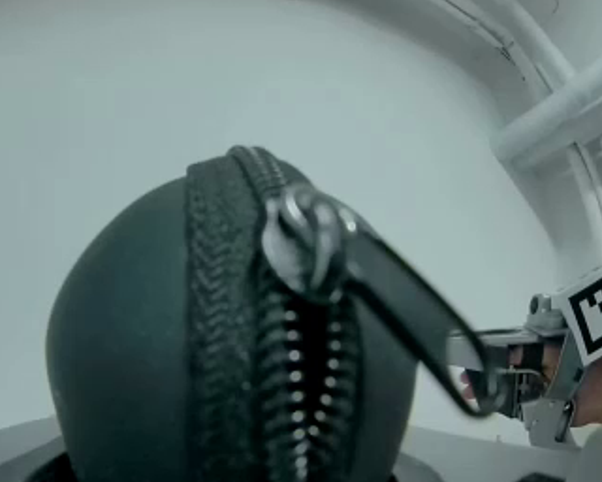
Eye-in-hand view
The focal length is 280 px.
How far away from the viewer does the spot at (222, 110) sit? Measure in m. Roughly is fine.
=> 0.82 m
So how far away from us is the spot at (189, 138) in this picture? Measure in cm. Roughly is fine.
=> 73 cm
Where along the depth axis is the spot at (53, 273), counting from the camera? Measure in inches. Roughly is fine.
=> 18 in
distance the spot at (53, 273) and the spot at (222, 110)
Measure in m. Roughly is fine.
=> 0.67 m
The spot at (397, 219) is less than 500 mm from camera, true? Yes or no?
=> no
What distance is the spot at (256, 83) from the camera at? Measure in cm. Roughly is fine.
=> 92 cm
